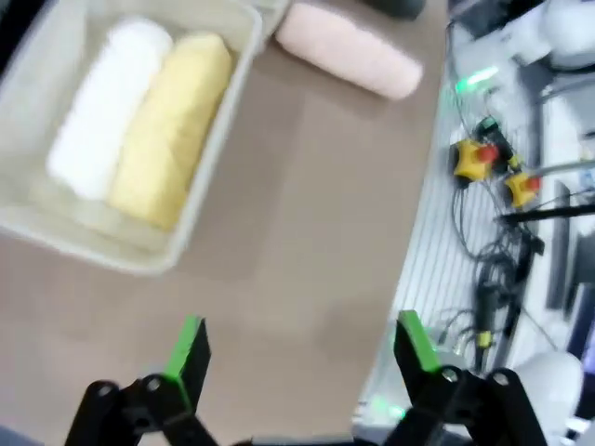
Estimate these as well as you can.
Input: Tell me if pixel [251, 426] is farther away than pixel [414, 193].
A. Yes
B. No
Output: B
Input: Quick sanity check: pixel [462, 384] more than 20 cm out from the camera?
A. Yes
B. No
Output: B
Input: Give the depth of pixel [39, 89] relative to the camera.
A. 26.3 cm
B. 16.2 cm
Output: A
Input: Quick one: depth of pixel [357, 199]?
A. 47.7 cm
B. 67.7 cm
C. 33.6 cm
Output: A
